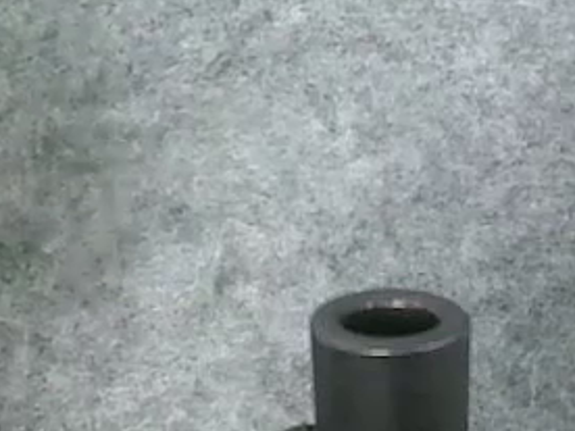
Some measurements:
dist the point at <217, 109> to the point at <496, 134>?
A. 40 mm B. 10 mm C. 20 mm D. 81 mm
D
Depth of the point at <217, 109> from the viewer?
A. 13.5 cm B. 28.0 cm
B
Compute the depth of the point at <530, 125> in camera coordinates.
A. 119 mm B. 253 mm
B
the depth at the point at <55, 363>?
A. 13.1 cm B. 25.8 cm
B
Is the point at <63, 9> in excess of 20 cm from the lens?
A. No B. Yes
B
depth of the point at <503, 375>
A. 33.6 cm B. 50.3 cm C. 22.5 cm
C
